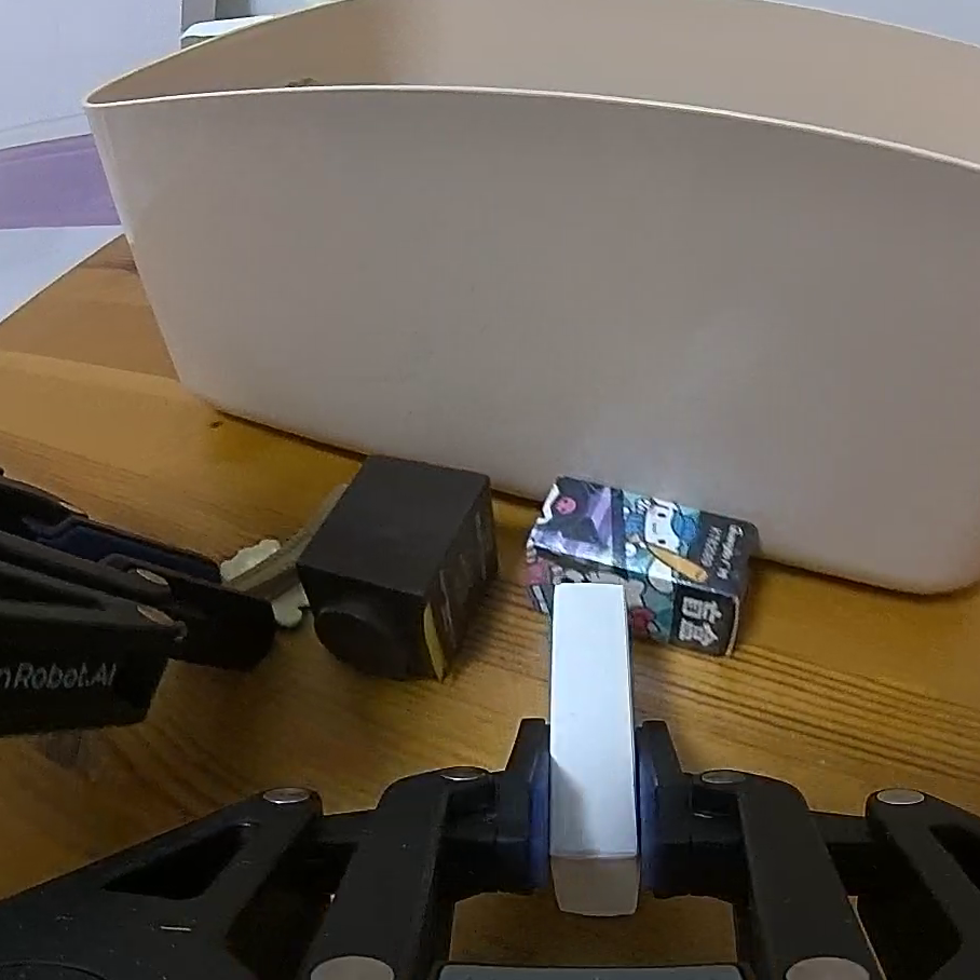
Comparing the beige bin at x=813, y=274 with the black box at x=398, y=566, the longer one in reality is the beige bin.
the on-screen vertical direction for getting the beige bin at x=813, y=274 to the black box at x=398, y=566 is down
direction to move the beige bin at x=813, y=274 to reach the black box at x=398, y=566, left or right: left
